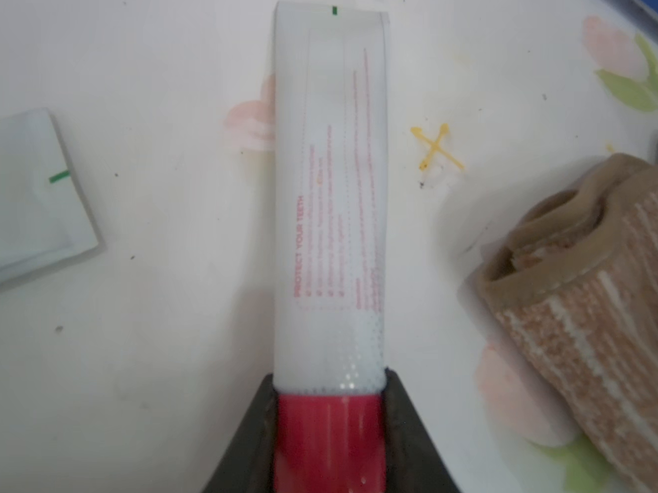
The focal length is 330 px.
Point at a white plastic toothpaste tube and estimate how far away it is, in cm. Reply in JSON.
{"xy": [331, 41], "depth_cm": 12.6}
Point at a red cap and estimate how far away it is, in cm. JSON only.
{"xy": [331, 444], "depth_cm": 7.5}
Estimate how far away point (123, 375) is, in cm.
9.1
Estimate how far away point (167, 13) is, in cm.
13.0
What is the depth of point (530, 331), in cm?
10.7
